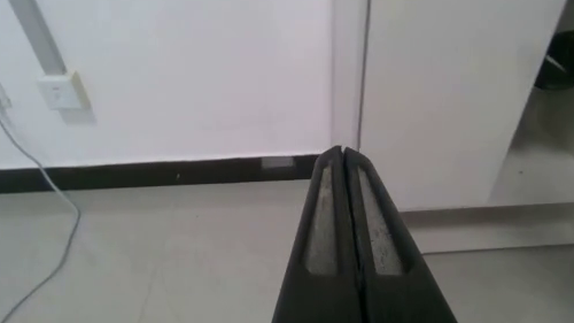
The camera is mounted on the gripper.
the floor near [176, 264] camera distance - 24.8 in
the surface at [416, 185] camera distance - 20.4 in
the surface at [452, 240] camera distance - 24.8 in
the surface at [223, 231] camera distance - 26.7 in
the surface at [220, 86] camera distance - 26.2 in
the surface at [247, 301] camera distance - 22.5 in
